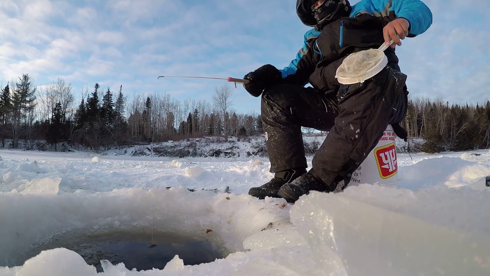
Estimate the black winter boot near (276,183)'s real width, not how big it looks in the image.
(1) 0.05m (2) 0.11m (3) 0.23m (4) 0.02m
2
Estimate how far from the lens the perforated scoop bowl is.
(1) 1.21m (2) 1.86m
1
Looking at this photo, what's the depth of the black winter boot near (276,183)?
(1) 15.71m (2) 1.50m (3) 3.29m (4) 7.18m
2
